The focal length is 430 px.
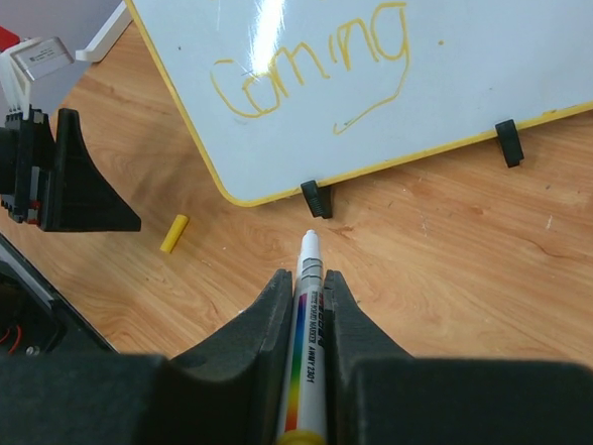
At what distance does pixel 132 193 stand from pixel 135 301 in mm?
144

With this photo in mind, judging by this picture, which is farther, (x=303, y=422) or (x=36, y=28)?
(x=36, y=28)

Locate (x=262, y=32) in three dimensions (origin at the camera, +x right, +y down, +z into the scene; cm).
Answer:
(-2.5, -14.2, 32.6)

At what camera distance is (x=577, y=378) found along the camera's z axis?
32mm

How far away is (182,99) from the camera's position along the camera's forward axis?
369mm

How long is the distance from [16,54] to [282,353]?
378 mm

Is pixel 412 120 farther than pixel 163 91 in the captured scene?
No

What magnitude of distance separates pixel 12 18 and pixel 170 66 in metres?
0.489

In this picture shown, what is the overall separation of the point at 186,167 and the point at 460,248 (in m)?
0.327

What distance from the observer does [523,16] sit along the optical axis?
0.898ft

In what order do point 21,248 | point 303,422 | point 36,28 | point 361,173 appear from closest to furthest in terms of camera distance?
1. point 303,422
2. point 361,173
3. point 21,248
4. point 36,28

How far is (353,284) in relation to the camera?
34.7cm

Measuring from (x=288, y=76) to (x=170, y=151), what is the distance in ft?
0.822

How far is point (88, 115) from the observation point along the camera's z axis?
0.673 m

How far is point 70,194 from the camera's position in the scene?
1.237 feet

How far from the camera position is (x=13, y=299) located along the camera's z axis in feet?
1.652

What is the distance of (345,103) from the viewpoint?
13.09 inches

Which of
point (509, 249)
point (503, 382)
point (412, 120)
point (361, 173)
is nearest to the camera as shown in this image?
point (503, 382)

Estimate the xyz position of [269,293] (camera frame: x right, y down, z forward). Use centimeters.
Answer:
(-0.7, 1.9, 12.1)

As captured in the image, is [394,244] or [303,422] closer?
[303,422]

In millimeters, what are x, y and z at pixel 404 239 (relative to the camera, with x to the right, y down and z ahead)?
(87, 14, 342)

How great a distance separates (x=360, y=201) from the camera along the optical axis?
376 millimetres

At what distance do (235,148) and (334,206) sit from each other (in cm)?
9.9
